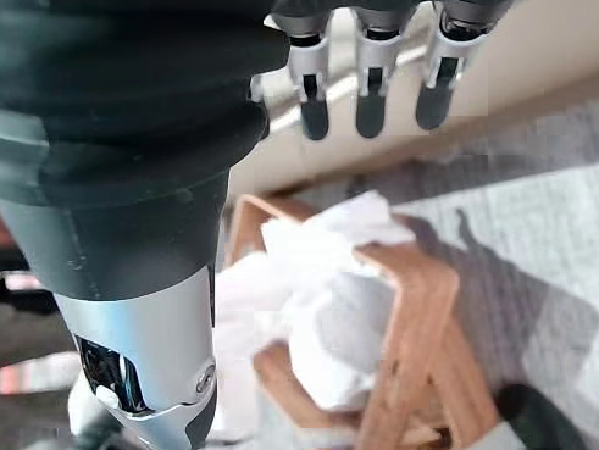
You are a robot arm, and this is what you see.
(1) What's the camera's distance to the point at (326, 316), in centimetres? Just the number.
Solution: 50.9
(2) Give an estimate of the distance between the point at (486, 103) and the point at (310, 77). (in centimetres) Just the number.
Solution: 28.6
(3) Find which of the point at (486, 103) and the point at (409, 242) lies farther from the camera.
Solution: point at (409, 242)
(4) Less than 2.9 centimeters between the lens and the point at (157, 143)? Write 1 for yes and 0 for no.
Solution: 0
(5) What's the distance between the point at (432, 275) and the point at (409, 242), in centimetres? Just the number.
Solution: 9.1
